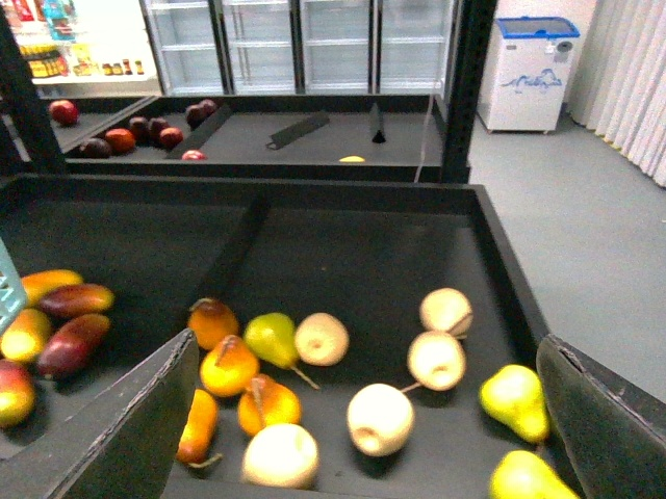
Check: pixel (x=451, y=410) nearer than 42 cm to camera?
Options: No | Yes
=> No
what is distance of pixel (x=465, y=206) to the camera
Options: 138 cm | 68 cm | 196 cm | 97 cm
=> 97 cm
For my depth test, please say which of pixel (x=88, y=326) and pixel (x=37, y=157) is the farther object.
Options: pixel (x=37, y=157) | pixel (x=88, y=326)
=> pixel (x=37, y=157)
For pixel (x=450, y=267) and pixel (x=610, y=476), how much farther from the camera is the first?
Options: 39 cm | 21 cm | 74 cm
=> 74 cm
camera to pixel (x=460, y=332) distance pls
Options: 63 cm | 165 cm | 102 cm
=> 63 cm
